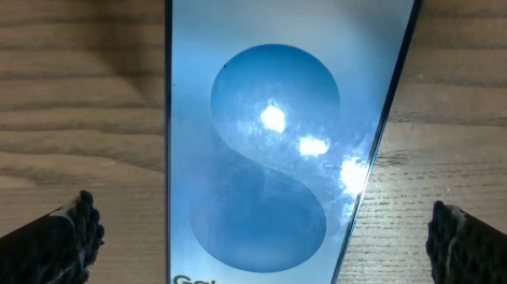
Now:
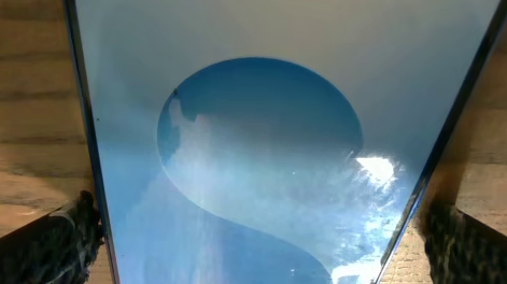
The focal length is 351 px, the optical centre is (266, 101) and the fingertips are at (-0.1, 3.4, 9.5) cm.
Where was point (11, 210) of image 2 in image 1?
[97, 161]
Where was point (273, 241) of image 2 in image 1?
[282, 178]
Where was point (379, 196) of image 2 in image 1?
[353, 140]
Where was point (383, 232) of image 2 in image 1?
[358, 169]
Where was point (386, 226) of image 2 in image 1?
[360, 164]
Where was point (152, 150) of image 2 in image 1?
[206, 107]
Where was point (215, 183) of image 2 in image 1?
[245, 131]
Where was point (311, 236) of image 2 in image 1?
[309, 173]
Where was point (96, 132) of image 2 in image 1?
[171, 95]
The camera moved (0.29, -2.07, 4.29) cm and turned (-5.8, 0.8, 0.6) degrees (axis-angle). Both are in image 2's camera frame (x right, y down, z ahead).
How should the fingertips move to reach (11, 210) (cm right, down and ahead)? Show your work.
In image 1: (97, 161)
Lens distortion: small
Corrected for the turn = (97, 161) rotated by (5.8, -0.8, -0.6) degrees = (94, 127)
Disparity in x = 94 − 11 = 83 px
Pixels from centre = 94 − 266 = -172 px
Depth = (focal length × move right − pixels from centre × move ahead) / disparity = (351 × 0.29 − (-172) × 4.29) / 83 = (101.79 − (-737.88)) / 83 = 839.67 / 83 = 10.1 cm
Right of the camera ≈ -7.5 cm
Down from the camera ≈ 3.2 cm
Offset = (right, down, depth) − fingertips = (-7.5, 3.2, 10.1) − (-0.1, 3.4, 9.5) = (-7.4, -0.2, 0.6) cm
Would the fingertips close on that exact spot? no
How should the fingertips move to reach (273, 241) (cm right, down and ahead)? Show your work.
In image 1: (282, 178)
Lens distortion: small
Corrected for the turn = (282, 178) rotated by (5.8, -0.8, -0.6) degrees = (277, 141)
Disparity in y = 141 − 241 = -100 px
Pixels from centre = 141 − 101 = 40 px
Depth = (focal length × move down − pixels from centre × move ahead) / disparity = (351 × (-2.07) − 40 × 4.29) / (-100) = (-726.57 − 171.6) / (-100) = -898.17 / (-100) = 9.0 cm
Right of the camera = (x − centre x) × depth / focal length = (273 − 266) × 9.0 / 351 = 0.2 cm
Down from the camera = (y − centre y) × depth / focal length = (241 − 101) × 9.0 / 351 = 3.6 cm
Offset = (right, down, depth) − fingertips = (0.2, 3.6, 9.0) − (-0.1, 3.4, 9.5) = (0.3, 0.2, -0.5) cm
Would the fingertips close on that exact spot? yes
